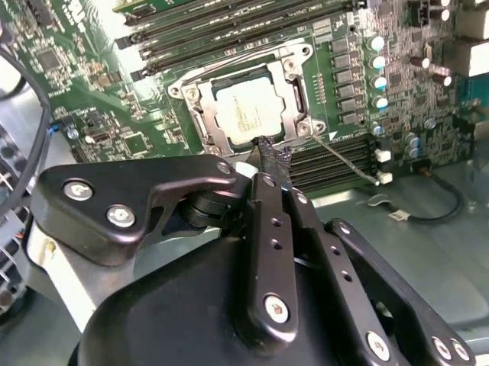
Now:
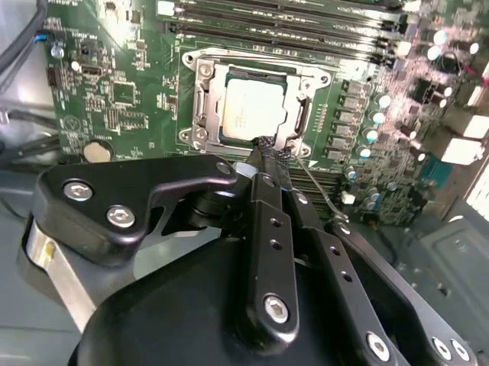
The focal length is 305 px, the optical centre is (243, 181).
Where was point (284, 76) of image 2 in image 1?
[265, 66]
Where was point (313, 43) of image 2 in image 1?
[279, 22]
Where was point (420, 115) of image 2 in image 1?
[427, 38]
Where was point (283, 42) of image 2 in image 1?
[249, 36]
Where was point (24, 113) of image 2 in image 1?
hidden
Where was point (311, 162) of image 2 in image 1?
[330, 134]
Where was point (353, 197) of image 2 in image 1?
[388, 152]
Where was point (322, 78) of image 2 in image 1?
[304, 51]
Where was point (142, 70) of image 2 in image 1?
[142, 118]
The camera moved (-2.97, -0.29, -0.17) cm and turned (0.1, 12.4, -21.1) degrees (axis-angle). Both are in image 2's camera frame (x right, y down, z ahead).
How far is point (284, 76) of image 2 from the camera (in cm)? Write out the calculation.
In image 1: (265, 66)
Lens distortion: small
With the camera's turn undone = (265, 66) rotated by (-0.1, -12.4, 21.1) degrees = (240, 71)
Parallax in x = 240 - 284 = -44 px
Pixels from centre = 240 - 243 = -3 px
Depth = (focal length * move right - pixels from centre * move ahead) / parallax = (305 * (-2.97) - (-3) * (-0.17)) / (-44) = (-905.85 - 0.51) / (-44) = -906.36 / (-44) = 20.6 cm
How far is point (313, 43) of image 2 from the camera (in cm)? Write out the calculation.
In image 1: (279, 22)
Lens distortion: small
With the camera's turn undone = (279, 22) rotated by (-0.1, -12.4, 21.1) degrees = (268, 37)
Parallax in x = 268 - 313 = -45 px
Pixels from centre = 268 - 243 = 25 px
Depth = (focal length * move right - pixels from centre * move ahead) / parallax = (305 * (-2.97) - 25 * (-0.17)) / (-45) = (-905.85 - (-4.25)) / (-45) = -901.6 / (-45) = 20.0 cm
